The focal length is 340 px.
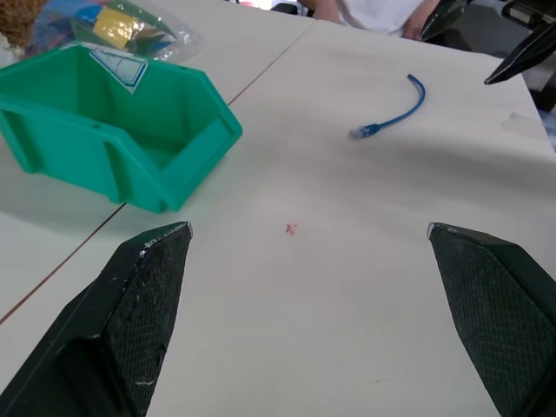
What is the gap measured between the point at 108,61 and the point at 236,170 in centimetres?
15.7

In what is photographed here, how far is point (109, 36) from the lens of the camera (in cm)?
40.6

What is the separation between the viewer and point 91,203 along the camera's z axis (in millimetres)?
275

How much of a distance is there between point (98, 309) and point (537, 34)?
12.67 inches

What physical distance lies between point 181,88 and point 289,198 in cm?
13.9

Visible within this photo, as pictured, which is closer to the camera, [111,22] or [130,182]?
[130,182]

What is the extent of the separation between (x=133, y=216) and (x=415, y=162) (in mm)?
280

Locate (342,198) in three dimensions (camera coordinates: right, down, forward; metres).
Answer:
(0.058, -0.010, 0.307)

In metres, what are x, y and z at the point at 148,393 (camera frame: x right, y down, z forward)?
(-0.027, 0.038, 0.069)

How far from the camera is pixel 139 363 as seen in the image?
66mm

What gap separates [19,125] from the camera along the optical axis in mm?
252

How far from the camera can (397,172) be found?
34.5cm

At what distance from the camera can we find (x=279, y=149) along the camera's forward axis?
0.35 metres

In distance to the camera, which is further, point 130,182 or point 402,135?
point 402,135

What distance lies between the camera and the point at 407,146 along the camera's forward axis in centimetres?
38.4

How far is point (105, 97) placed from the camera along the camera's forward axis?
33.5 centimetres

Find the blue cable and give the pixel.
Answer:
(396, 120)

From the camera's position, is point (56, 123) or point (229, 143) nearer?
point (56, 123)
